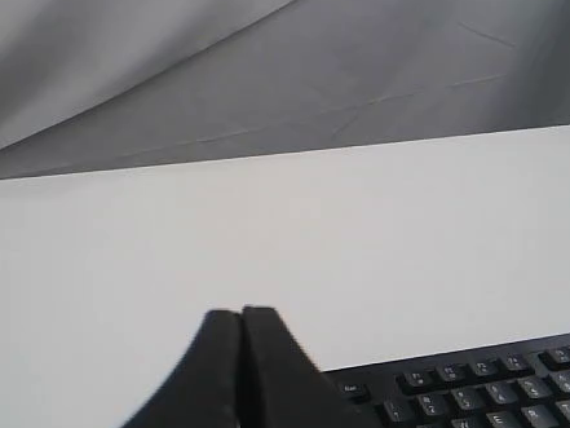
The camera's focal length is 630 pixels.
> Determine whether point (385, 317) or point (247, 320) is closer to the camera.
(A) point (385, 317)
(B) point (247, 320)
B
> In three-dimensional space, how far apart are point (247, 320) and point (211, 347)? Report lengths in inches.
0.5 in
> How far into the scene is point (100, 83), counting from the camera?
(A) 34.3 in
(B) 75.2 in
A
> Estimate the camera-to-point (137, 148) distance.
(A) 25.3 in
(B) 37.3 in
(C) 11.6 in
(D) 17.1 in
B
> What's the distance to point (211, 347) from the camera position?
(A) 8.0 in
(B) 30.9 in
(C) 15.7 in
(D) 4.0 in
D
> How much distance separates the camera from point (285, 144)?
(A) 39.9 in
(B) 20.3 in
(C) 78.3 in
A
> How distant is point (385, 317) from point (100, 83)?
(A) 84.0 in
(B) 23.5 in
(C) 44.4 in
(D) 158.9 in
B
